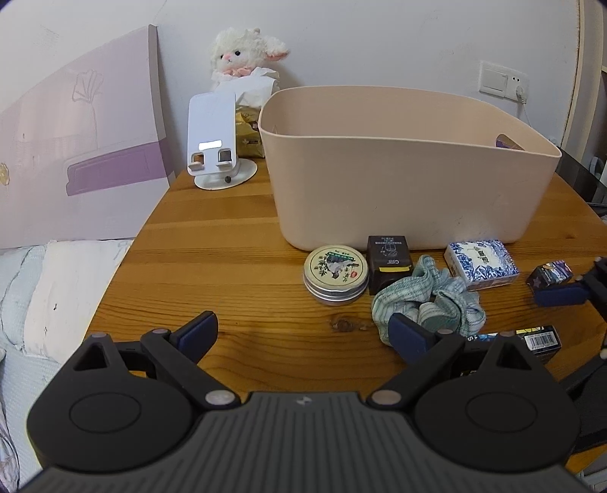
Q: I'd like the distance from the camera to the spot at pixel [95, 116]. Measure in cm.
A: Around 50.8 centimeters
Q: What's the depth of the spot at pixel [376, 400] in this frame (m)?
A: Around 0.059 meters
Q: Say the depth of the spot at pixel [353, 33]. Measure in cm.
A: Around 49.0 centimeters
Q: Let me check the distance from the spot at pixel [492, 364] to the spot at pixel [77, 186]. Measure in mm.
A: Around 911 millimeters
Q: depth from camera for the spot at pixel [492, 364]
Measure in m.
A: Around 0.067 meters
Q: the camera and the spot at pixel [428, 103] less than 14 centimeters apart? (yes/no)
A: No
